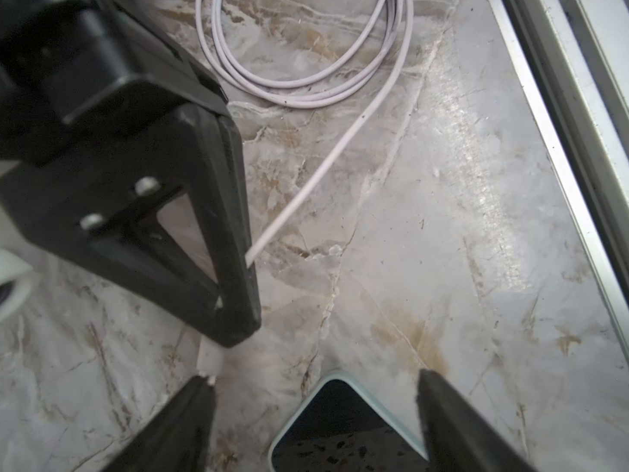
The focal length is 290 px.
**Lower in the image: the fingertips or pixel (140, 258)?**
The fingertips.

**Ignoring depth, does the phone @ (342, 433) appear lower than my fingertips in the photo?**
Yes.

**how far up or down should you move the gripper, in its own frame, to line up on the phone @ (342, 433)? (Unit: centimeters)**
9.3cm down.

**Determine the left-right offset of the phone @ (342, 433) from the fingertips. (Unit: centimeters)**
1.6cm right.

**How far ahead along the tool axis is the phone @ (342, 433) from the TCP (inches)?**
1.5in.

